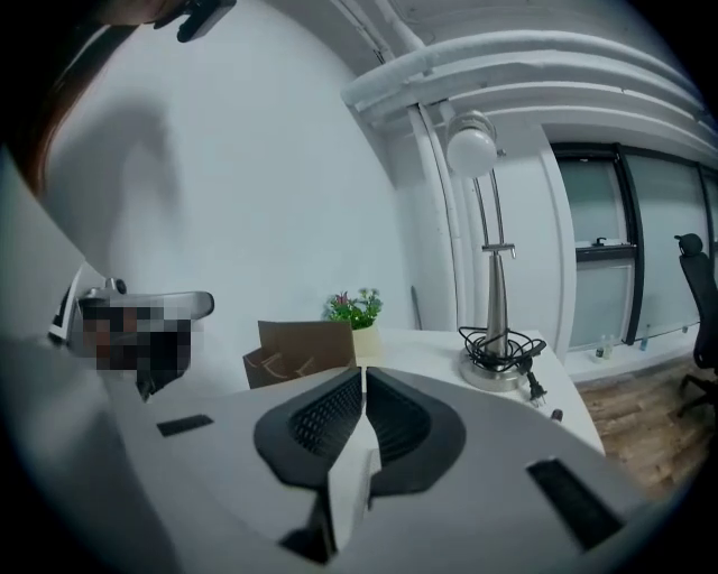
Where along the depth axis is the surface at column 223, row 165, counting from the camera? Round it. -> around 28 centimeters
distance from camera to the surface at column 294, row 186? Round it. -> around 46 centimeters
The surface at column 426, row 231: how much farther than the surface at column 301, row 165? Round it. -> around 63 centimeters
Using depth, how far is the surface at column 223, row 165 from the surface at column 316, row 279? Round it. -> around 40 centimeters
Need depth of the surface at column 316, row 279 from the camera. Round it. -> around 52 centimeters
Quick one: depth of the surface at column 261, row 211? Round it. -> around 37 centimeters
How far does the surface at column 298, row 200 lie from the point of view of this shot? Round it. -> around 47 centimeters
how far is it the surface at column 298, row 200 to the surface at column 261, row 211
Round it. -> around 14 centimeters
